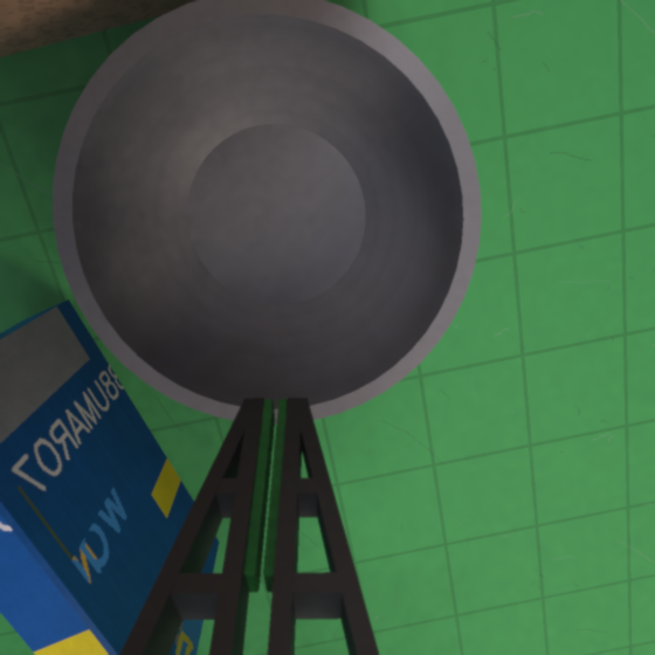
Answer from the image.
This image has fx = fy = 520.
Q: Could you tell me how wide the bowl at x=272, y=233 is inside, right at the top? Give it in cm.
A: 8.1
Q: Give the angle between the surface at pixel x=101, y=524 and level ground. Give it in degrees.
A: 90
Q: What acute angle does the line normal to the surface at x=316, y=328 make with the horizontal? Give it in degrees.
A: 45
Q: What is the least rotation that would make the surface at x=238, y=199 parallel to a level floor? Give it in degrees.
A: 0
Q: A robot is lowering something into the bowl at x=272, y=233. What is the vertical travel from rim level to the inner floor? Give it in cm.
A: 3.1
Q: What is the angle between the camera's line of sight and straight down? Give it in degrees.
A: 18
